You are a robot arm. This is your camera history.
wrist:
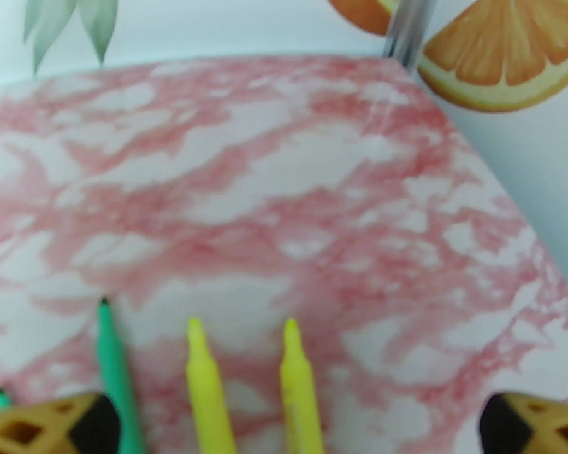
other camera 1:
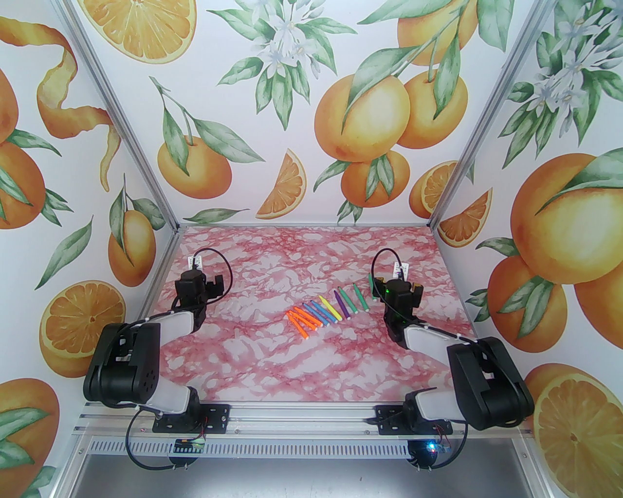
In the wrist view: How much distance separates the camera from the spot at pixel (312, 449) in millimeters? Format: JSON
{"answer_mm": 166}

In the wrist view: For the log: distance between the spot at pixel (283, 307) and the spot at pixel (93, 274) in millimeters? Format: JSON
{"answer_mm": 111}

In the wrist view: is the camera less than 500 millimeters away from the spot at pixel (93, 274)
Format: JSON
{"answer": true}

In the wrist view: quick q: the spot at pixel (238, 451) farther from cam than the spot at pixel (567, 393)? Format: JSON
{"answer": false}

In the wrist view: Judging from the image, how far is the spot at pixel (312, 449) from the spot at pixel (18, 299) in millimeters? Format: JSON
{"answer_mm": 179}

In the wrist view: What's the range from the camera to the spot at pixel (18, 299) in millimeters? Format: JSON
{"answer_mm": 204}

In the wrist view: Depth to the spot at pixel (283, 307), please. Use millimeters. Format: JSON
{"answer_mm": 229}

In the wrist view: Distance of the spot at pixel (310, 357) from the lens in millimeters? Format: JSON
{"answer_mm": 211}

